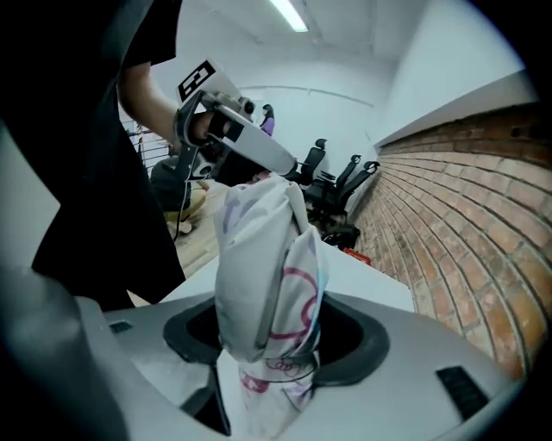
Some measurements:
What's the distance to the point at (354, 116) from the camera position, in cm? Its depth is about 163.7 centimetres.
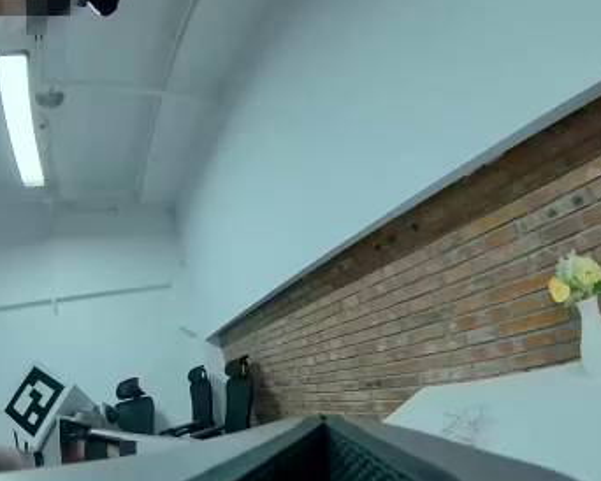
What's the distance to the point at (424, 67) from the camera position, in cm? Its depth is about 77.9 centimetres.
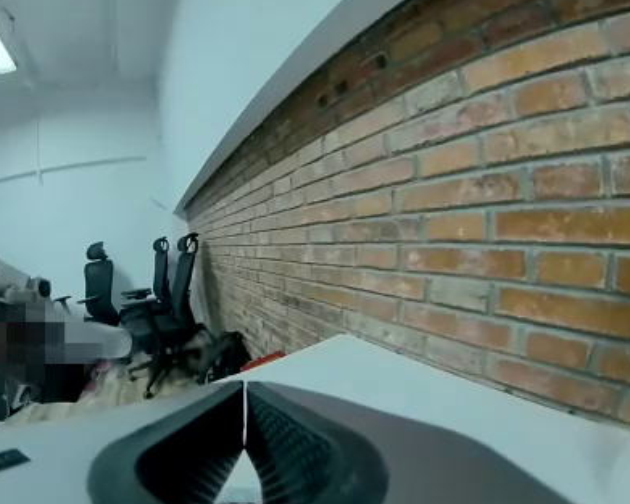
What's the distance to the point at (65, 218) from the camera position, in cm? Its depth is about 158.3 centimetres.
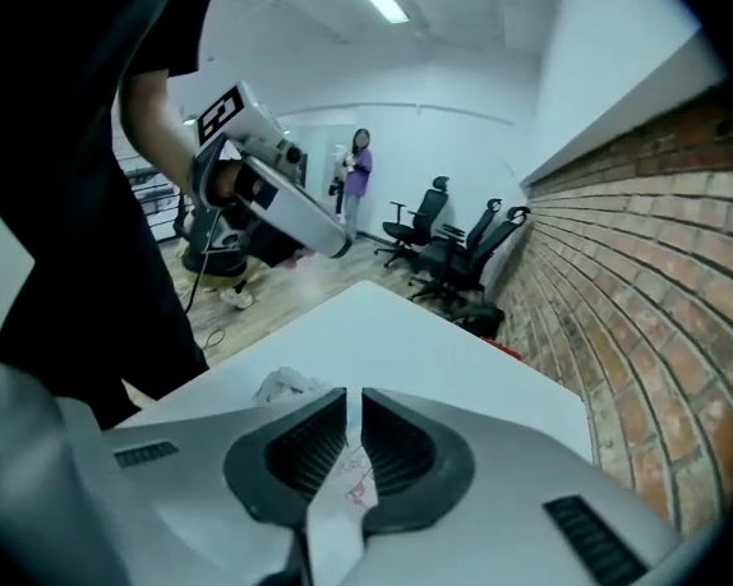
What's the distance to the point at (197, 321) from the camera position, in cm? Its depth is about 115.5 centimetres.
